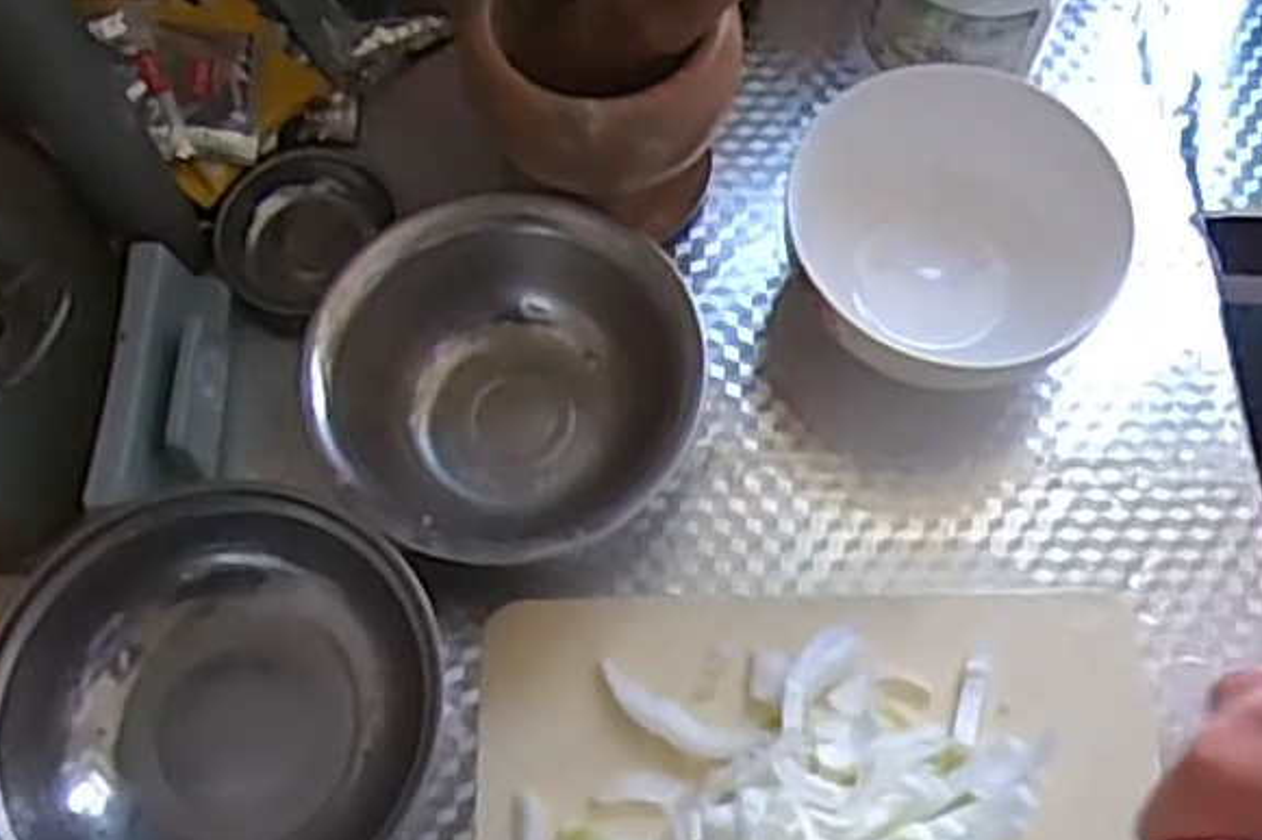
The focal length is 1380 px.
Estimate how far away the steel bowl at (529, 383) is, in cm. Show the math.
Endpoints: (298, 383), (705, 383)
True size ~ 15.2 cm
Apparent size = 705 - 298 = 407 px
Distance = focal length * true size / apparent size = 1380 * 15.2 / 407 = 51.5 cm
